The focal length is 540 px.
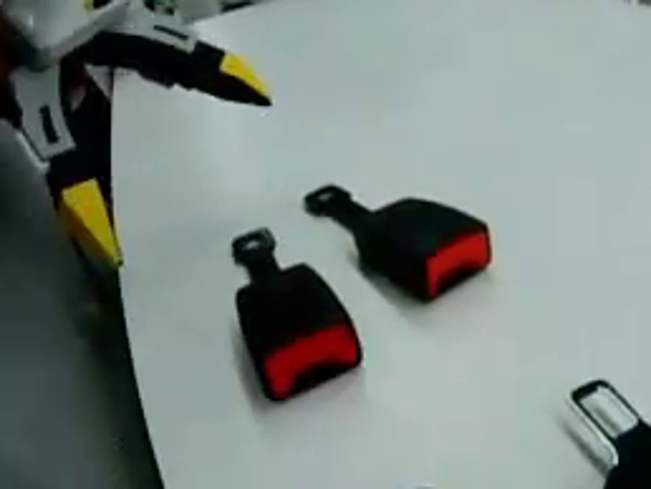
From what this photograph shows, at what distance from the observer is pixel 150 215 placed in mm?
459

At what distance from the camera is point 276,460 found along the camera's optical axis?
227 mm

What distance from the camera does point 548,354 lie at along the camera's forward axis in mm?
242

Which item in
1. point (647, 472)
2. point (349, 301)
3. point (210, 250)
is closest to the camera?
point (647, 472)

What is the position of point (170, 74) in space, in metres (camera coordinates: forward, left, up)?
(0.368, 0.119, 0.125)

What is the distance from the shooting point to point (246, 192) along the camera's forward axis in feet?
1.47

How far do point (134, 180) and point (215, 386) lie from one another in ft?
1.09

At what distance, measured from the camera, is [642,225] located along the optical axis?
1.036 ft

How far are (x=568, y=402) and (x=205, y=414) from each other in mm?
177

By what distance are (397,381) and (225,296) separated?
0.442ft

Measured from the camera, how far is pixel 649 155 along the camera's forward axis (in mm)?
399

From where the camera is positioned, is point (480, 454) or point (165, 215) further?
point (165, 215)

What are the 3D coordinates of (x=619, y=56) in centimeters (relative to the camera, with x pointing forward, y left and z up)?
(66.8, -39.9, 29.7)

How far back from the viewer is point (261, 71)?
2.597ft

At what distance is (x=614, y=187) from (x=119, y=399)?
1.205ft

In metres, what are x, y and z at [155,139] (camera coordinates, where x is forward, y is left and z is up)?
(0.631, 0.214, 0.133)

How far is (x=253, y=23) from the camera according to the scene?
1241 millimetres

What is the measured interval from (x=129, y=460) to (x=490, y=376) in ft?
0.62

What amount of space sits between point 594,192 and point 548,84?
26.5 centimetres

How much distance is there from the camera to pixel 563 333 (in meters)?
0.25

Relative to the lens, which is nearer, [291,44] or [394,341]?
[394,341]

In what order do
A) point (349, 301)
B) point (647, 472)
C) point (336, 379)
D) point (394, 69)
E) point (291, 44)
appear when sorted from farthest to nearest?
point (291, 44) > point (394, 69) > point (349, 301) > point (336, 379) > point (647, 472)

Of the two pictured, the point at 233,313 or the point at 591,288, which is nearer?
the point at 591,288
